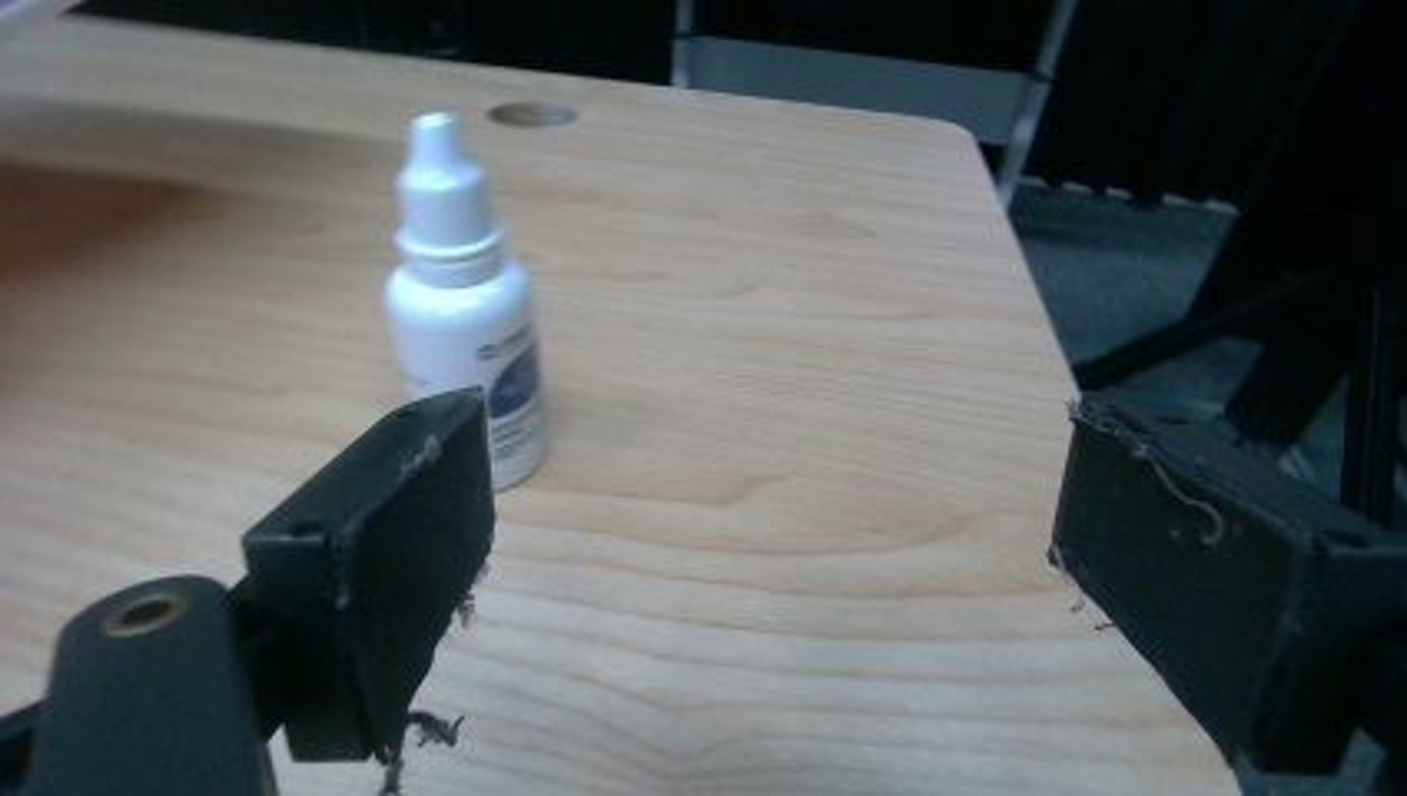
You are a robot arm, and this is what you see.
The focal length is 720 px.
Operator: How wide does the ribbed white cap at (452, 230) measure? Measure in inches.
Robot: 0.6 in
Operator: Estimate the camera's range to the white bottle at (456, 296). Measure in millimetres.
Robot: 147 mm
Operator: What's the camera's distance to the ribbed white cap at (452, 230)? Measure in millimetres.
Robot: 142 mm
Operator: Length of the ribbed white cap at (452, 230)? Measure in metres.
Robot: 0.028 m
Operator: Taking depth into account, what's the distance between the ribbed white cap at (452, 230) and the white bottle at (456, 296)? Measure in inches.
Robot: 0.5 in
